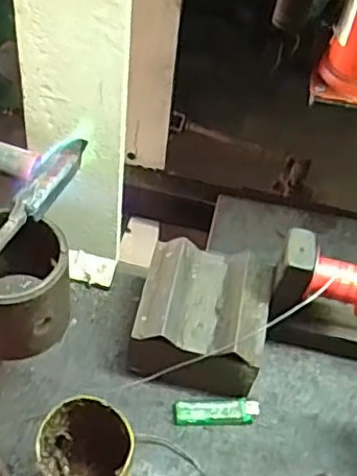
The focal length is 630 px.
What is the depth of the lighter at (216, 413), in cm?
61.0
